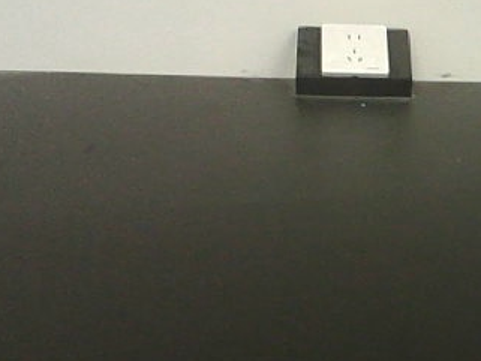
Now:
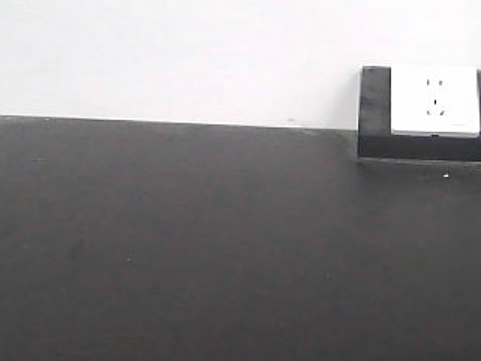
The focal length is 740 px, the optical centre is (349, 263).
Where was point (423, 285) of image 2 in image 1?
[340, 164]
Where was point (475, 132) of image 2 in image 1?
[385, 73]
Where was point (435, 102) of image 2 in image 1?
[354, 52]
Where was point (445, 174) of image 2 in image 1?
[363, 105]
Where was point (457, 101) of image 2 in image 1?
[371, 50]
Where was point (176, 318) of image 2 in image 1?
[168, 182]
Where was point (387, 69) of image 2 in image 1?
[317, 28]
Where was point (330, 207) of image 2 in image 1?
[275, 124]
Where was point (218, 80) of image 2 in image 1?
[184, 38]
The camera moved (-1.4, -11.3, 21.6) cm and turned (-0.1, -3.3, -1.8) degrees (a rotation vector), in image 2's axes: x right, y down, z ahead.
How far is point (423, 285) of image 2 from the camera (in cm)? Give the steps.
In image 1: (340, 164)
Lens distortion: small
Corrected for the turn = (340, 164) rotated by (0.1, 3.3, 1.8) degrees = (386, 163)
Disparity in y = 163 - 285 = -122 px
Pixels from centre = 163 - 263 = -100 px
Depth = (focal length × move down - pixels from centre × move ahead) / disparity = (740 × (-11.3) - (-100) × 21.6) / (-122) = (-8362 - (-2160)) / (-122) = -6202 / (-122) = 50.8 cm
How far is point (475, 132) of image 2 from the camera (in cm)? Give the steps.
In image 1: (385, 73)
Lens distortion: small
Corrected for the turn = (385, 73) rotated by (0.1, 3.3, 1.8) degrees = (434, 73)
Disparity in y = 73 - 132 = -59 px
Pixels from centre = 73 - 263 = -190 px
Depth = (focal length × move down - pixels from centre × move ahead) / disparity = (740 × (-11.3) - (-190) × 21.6) / (-59) = (-8362 - (-4104)) / (-59) = -4258 / (-59) = 72.2 cm
